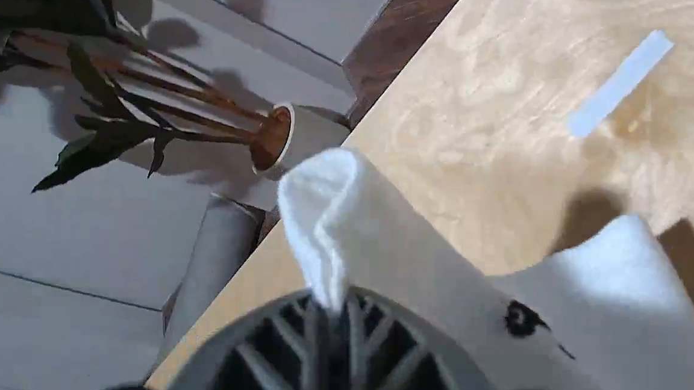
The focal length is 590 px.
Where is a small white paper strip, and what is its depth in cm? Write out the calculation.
Location: (658, 43)
Opposite edges: (571, 133), (666, 36)
Size in the image = sqrt((666 - 571)^2 + (133 - 36)^2) = 136 px
Actual size: about 4.6 cm
Distance from the camera = focal length * actual size / size in the image = 590 * 4.6 / 136 = 20.0 cm
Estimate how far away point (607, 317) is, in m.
0.134
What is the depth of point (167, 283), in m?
2.258
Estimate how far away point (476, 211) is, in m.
0.231
